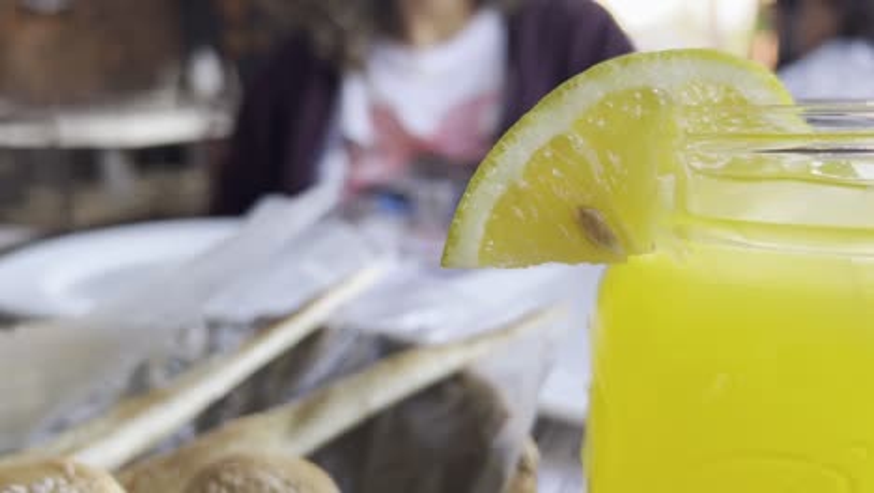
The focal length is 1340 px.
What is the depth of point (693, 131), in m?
0.40
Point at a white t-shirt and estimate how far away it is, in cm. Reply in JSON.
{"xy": [419, 105], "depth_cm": 139.3}
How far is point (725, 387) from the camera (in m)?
0.41
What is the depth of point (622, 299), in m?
0.43
